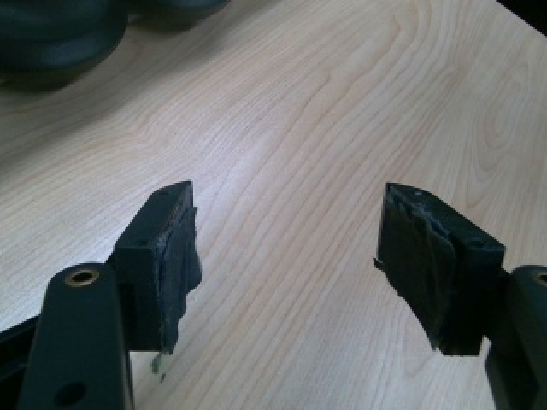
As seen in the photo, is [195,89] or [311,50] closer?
[195,89]

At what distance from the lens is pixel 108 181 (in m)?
0.166

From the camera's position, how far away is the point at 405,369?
176 millimetres

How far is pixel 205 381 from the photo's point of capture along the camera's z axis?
0.141 metres

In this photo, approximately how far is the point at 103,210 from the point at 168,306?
99 millimetres

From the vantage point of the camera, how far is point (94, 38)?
0.160 metres

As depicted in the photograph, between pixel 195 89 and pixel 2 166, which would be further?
pixel 195 89

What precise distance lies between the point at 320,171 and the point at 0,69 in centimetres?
16.2

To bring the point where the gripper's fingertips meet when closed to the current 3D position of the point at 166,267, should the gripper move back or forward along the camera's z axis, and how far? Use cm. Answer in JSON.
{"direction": "back", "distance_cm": 3.7}

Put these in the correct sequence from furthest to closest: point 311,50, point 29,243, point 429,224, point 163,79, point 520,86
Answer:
point 520,86, point 311,50, point 163,79, point 29,243, point 429,224

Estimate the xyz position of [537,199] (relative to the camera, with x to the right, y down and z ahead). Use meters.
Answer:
(0.195, -0.004, 0.286)

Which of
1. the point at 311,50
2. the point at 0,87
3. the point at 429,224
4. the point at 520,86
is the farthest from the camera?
the point at 520,86

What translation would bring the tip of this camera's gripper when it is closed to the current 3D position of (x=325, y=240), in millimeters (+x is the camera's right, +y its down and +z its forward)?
(24, 12, 83)

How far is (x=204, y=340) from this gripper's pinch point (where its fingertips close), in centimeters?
6.8

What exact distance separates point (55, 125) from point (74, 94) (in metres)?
0.022

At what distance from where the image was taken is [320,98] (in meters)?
0.252

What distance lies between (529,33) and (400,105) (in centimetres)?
29.1

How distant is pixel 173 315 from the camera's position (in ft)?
0.266

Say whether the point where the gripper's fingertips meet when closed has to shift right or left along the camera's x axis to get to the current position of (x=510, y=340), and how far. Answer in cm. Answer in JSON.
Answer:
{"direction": "right", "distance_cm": 4.0}

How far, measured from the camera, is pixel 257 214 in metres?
0.188

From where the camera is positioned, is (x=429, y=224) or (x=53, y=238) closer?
(x=429, y=224)

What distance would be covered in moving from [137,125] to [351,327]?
5.74 inches

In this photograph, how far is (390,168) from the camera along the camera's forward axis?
24.2 centimetres

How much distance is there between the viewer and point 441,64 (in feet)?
1.108

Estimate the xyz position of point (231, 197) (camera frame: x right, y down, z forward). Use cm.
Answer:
(-2.2, -0.4, 18.7)

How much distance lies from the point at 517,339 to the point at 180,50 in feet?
0.730

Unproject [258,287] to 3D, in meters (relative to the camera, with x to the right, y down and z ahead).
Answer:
(-0.007, 0.038, 0.168)
